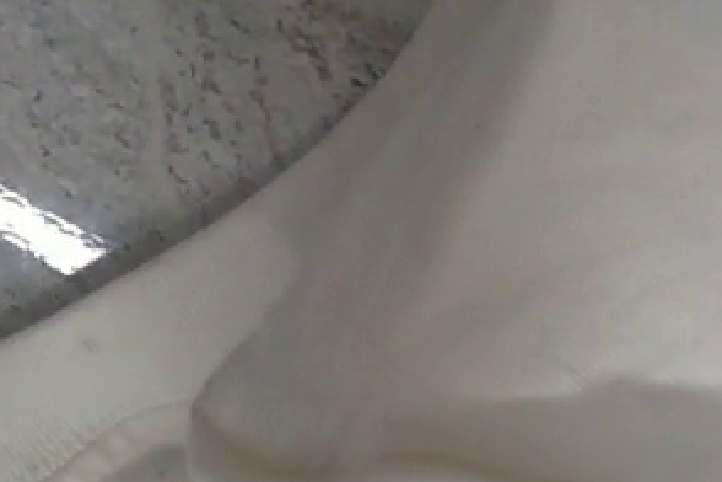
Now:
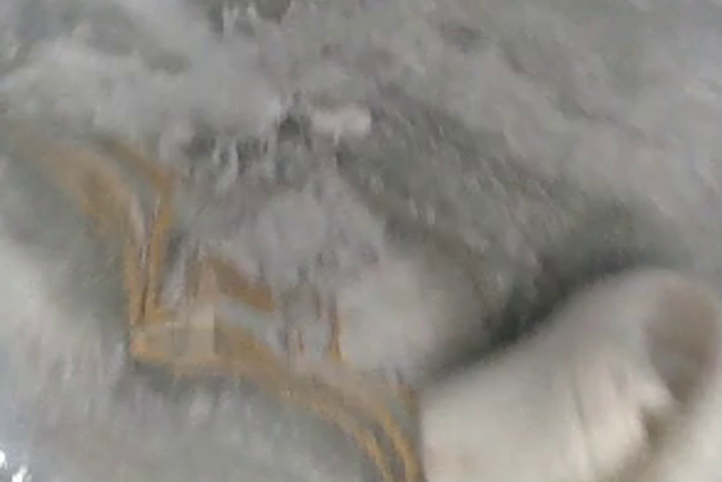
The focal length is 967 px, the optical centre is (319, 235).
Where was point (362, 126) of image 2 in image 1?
out of view
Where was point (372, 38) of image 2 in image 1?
out of view
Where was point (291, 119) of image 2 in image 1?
out of view
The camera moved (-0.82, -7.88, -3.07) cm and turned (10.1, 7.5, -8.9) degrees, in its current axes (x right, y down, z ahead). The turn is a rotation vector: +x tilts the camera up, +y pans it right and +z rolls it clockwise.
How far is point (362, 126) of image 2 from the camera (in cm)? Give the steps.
Same point in image 1: out of view, so can't triangulate
Depth by eye ≈ 12.9 cm
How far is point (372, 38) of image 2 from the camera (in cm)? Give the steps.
Same point in image 1: out of view, so can't triangulate
Depth by eye ≈ 12.6 cm
